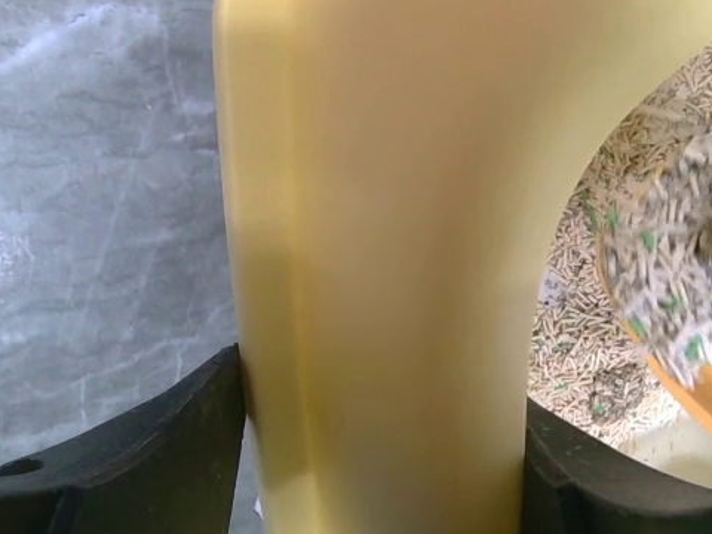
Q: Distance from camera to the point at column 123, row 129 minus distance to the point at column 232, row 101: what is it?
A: 6.5 cm, approximately.
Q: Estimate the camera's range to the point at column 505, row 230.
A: It's about 8.4 cm away.
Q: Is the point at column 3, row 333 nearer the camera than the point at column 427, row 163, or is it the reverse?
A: the point at column 427, row 163
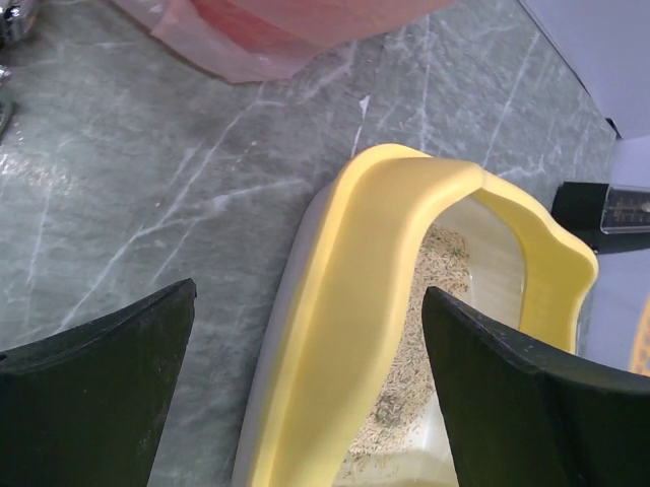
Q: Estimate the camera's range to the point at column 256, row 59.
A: It's about 29.9 cm away.
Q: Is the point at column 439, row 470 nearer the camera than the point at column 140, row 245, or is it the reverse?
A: the point at column 140, row 245
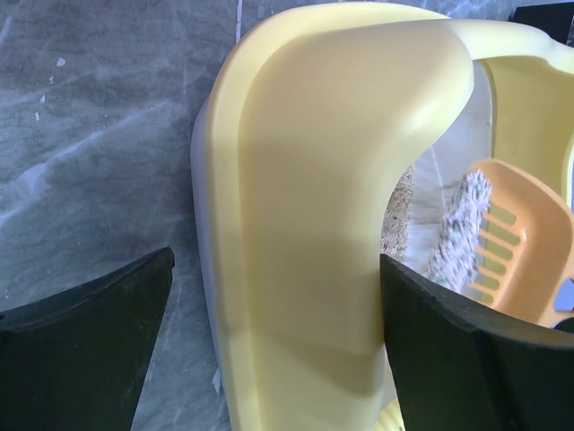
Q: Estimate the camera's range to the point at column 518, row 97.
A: It's about 26.7 cm away.
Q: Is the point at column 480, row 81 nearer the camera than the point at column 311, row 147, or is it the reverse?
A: the point at column 311, row 147
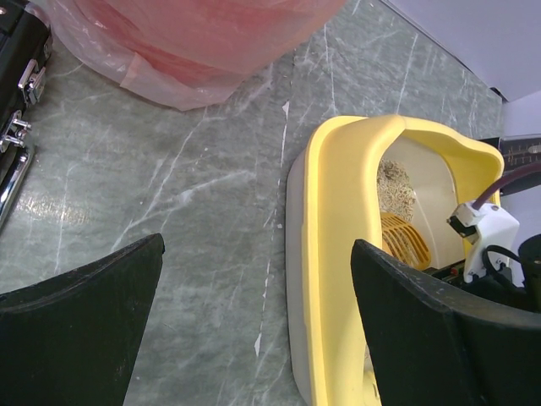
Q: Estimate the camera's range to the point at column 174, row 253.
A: It's about 34.2 cm away.
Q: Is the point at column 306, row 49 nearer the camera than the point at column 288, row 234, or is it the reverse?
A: the point at column 288, row 234
